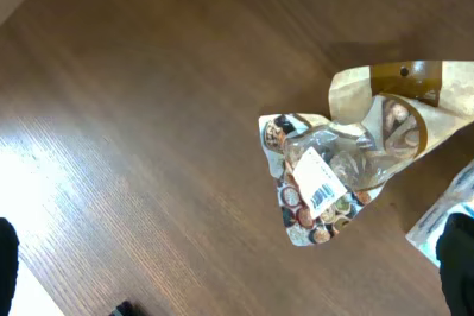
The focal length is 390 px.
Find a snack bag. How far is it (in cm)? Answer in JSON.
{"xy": [404, 102], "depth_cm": 34.9}
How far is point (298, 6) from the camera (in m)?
0.431
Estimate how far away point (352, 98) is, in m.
0.377
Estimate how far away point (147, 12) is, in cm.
45.6
